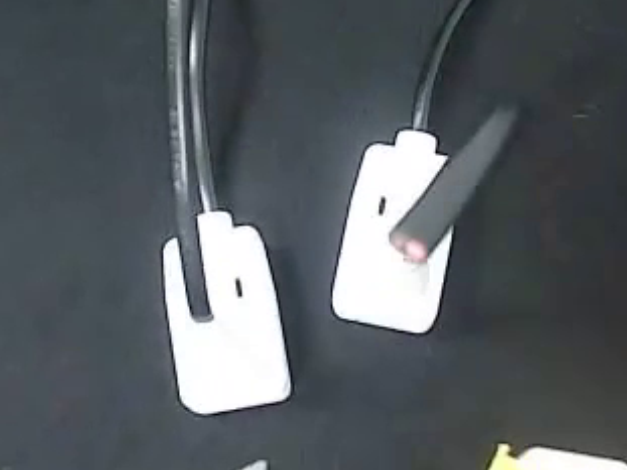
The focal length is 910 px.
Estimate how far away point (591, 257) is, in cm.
26.6
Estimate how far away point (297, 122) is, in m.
0.27
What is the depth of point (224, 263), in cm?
24.8
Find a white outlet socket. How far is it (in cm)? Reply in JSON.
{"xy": [230, 317], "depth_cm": 24.2}
